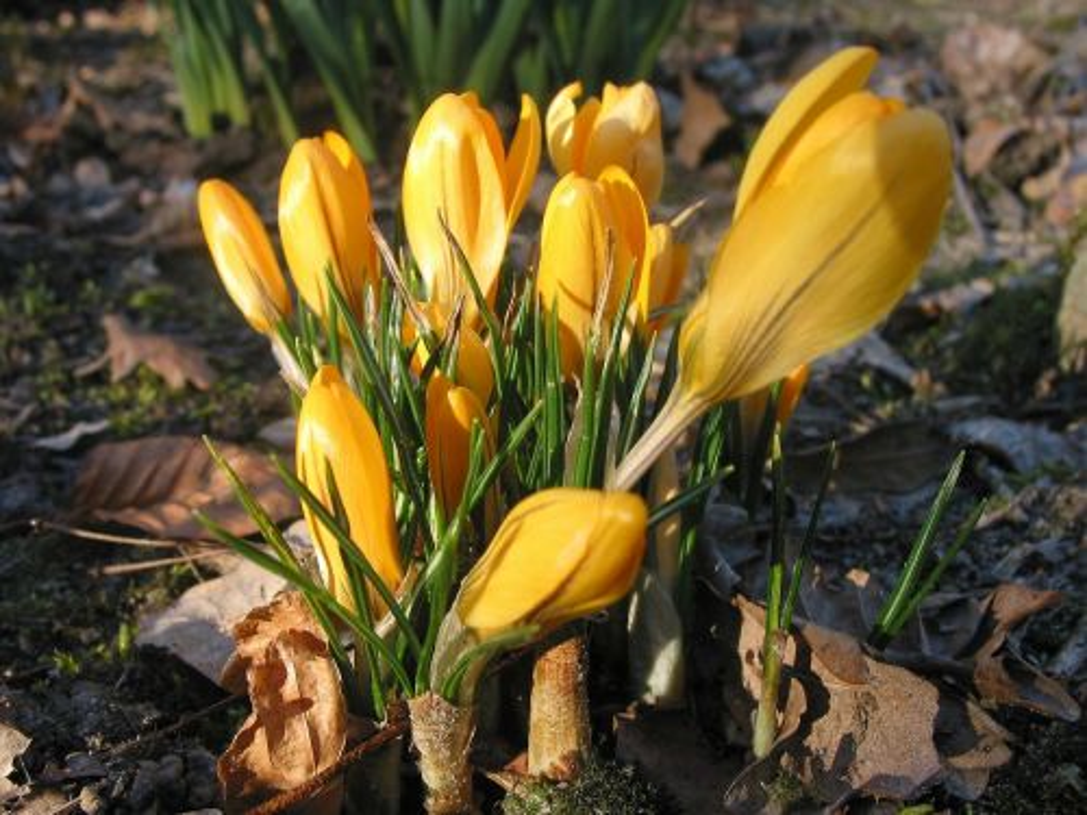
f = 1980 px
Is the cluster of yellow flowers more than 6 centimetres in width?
yes
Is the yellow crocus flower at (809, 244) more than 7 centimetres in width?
no
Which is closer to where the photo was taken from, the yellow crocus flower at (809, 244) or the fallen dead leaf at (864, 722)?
the yellow crocus flower
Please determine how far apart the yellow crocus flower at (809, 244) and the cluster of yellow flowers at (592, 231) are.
about 6.6 centimetres
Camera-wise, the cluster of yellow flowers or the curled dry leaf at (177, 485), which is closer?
the cluster of yellow flowers
